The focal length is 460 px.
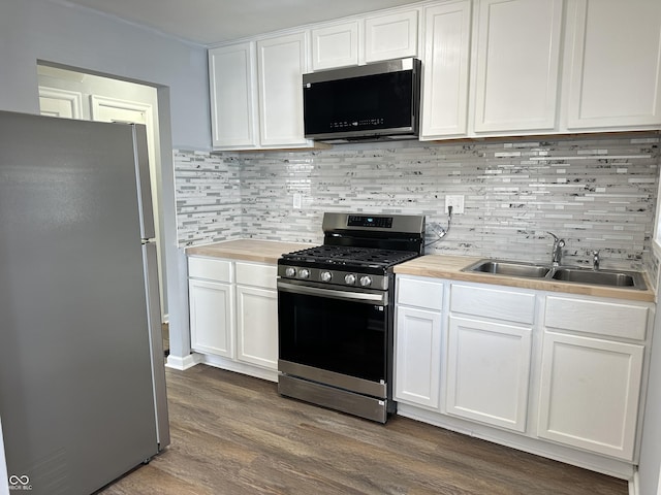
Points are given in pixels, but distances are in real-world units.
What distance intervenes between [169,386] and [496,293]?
217 centimetres

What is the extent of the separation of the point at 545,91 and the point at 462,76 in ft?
1.39

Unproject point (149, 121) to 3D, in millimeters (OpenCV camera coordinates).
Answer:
(-1661, -1159, 4215)

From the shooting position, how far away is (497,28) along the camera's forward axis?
2311 mm

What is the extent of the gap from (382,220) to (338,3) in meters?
1.29

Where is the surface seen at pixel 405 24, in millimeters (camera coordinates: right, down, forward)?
(416, -1242, 2555)

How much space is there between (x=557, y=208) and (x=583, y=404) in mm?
1037

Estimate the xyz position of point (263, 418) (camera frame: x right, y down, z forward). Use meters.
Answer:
(-0.38, 0.98, 2.64)

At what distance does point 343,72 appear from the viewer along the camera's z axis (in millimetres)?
2703

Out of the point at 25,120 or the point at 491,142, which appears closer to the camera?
the point at 25,120

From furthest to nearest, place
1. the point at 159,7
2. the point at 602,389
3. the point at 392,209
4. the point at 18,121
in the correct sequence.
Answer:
the point at 392,209, the point at 159,7, the point at 602,389, the point at 18,121

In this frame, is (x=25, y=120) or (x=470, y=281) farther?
(x=470, y=281)

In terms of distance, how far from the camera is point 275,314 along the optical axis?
2.96 m

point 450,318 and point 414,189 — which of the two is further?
point 414,189

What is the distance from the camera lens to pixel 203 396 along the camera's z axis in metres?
2.91

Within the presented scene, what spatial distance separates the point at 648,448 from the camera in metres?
1.74

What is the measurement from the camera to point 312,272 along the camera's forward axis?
8.68 ft

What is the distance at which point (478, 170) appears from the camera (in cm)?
273

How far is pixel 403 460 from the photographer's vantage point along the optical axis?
2240mm

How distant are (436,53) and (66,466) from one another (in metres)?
2.61

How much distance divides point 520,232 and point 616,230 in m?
0.47

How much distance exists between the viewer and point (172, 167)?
125 inches

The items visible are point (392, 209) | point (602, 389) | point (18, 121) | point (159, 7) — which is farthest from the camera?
point (392, 209)
